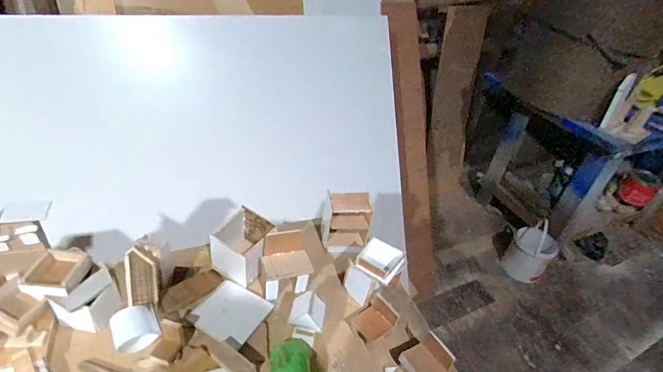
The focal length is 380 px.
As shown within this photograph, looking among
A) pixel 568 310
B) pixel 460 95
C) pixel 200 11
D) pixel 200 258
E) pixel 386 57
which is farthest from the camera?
pixel 460 95

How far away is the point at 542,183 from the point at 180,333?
2150mm

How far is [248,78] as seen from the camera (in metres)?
1.17

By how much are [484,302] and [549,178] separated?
0.91m

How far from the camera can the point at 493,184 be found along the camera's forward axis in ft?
7.38

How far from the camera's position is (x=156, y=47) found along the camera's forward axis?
3.340 feet

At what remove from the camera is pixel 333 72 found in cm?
127.4

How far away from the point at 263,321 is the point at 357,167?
0.77 m

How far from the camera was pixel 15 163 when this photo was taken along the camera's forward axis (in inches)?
34.75

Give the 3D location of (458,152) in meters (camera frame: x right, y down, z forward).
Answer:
(0.754, -0.196, 2.309)

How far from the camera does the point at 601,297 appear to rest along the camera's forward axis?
170.9 cm

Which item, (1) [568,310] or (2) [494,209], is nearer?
(1) [568,310]

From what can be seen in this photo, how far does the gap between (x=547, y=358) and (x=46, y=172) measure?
1728mm

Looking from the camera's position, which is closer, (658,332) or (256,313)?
(256,313)

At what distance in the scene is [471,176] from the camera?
8.098 ft

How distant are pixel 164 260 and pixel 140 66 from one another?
24.05 inches

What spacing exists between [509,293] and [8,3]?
2.12 metres

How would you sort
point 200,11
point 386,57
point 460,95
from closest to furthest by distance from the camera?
point 200,11 → point 386,57 → point 460,95

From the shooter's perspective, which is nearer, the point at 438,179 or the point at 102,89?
the point at 102,89

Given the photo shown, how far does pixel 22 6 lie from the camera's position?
1.00 meters

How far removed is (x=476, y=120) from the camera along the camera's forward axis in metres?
2.36

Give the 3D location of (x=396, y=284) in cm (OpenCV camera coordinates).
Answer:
(11.6, 17.5, 68.7)

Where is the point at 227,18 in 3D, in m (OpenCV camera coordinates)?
(-0.296, -0.474, 1.087)
